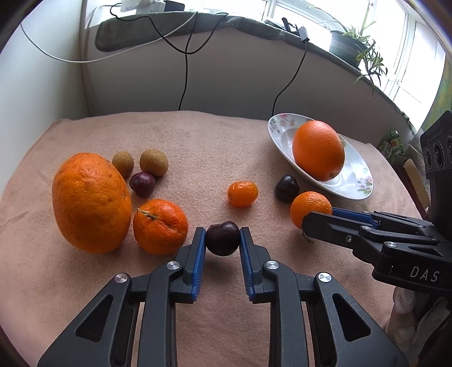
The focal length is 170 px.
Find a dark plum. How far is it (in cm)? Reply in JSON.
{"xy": [222, 238], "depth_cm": 10.8}
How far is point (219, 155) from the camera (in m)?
0.20
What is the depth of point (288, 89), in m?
0.38
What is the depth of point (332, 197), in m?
0.19
